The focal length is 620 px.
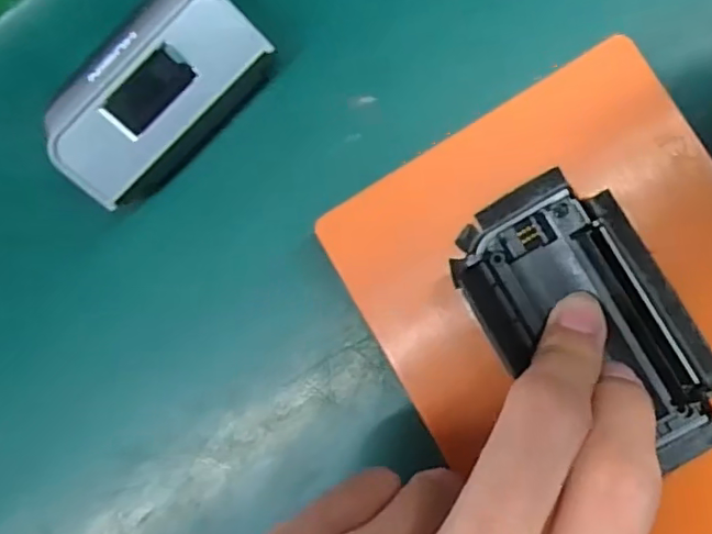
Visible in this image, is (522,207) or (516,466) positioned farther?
(522,207)

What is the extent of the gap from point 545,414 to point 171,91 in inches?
5.81

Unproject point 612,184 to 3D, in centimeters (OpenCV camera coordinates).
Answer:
(7.4, -2.4, 17.5)

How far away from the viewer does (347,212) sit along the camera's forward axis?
0.19 metres

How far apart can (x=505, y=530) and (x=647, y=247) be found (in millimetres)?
93

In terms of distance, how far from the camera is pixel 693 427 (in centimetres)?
17.0

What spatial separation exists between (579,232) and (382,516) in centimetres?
9.5

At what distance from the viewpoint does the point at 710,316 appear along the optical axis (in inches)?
6.70

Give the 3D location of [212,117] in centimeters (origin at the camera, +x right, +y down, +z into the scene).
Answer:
(-4.7, -5.0, 20.7)

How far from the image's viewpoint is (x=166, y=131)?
0.20 m

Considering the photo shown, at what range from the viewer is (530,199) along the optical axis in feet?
0.59

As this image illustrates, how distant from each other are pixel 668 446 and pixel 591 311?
0.04 metres

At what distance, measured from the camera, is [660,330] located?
0.570 ft

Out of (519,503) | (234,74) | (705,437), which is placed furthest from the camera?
(234,74)

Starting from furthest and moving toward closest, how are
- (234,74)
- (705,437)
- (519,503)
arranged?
(234,74)
(705,437)
(519,503)

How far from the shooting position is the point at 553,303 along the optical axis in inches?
7.10

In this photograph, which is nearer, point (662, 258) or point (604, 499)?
point (604, 499)

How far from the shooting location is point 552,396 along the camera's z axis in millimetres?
138

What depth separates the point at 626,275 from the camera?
0.576 feet

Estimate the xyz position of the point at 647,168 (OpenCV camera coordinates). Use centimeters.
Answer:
(8.4, -2.8, 17.3)

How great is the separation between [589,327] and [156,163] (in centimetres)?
14.2

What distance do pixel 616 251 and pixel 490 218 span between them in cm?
3.8

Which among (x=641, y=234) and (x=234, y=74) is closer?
(x=641, y=234)
